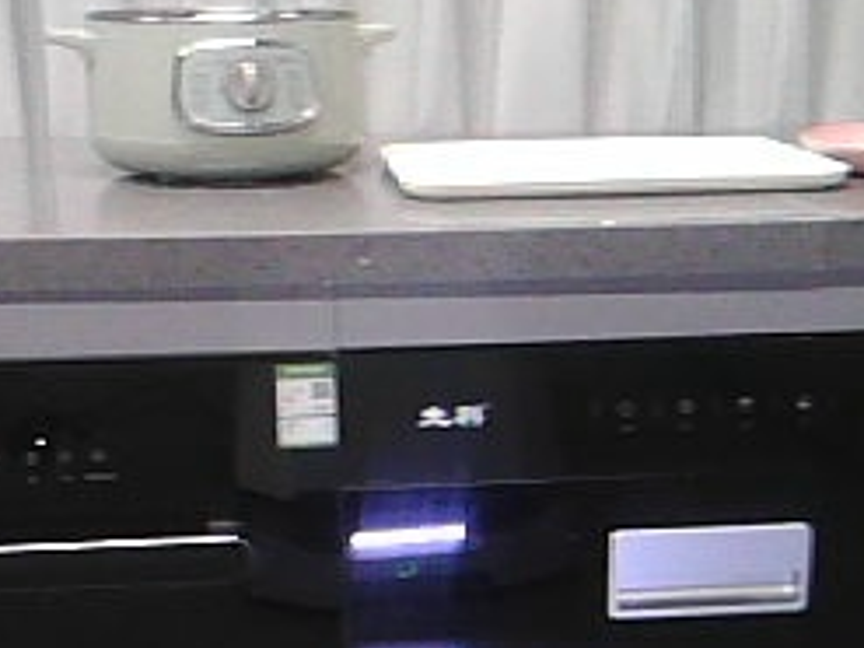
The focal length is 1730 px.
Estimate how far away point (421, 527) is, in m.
1.346
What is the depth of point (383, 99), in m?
1.840
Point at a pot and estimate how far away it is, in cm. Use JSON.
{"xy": [201, 92], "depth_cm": 141.6}
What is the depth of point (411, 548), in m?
1.350
